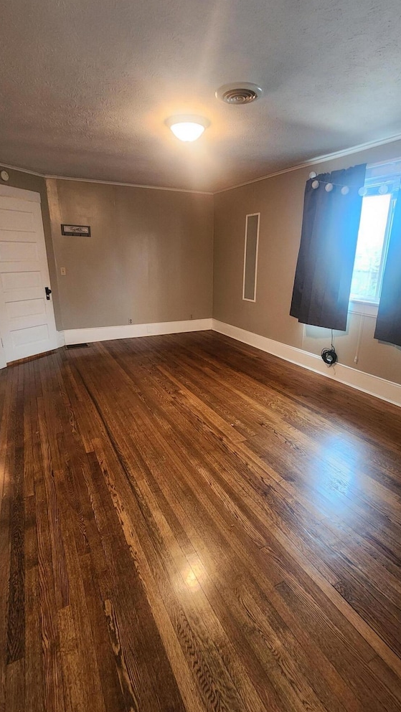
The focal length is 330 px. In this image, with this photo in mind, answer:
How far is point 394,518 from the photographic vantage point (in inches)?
73.6

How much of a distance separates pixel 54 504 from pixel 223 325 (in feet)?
15.6

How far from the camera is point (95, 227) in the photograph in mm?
5307

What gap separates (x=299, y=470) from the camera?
2306 mm

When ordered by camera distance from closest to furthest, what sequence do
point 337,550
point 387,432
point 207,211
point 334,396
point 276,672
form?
point 276,672
point 337,550
point 387,432
point 334,396
point 207,211

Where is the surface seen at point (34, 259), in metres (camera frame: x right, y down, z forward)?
(-2.35, -1.36, 4.71)

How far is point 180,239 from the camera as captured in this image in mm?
6014

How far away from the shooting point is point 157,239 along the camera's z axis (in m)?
5.82

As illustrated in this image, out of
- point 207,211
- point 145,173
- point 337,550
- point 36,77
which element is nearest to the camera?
point 337,550

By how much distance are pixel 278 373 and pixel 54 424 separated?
2.69 meters

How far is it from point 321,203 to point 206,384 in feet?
8.17

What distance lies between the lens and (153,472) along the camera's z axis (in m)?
2.29

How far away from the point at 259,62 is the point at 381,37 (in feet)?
2.06

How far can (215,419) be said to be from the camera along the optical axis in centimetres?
302

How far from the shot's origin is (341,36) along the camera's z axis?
5.38ft

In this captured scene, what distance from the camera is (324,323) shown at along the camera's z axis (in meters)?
3.91

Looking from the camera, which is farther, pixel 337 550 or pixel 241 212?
pixel 241 212

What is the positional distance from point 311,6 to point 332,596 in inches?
104

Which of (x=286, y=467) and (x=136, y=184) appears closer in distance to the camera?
(x=286, y=467)

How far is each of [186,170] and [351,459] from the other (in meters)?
4.09

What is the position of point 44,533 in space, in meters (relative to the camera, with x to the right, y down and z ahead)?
(-0.86, 0.97, 1.81)

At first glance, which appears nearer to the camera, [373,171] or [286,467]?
[286,467]

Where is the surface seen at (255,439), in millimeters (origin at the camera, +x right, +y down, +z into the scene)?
(461, 696, 2694)
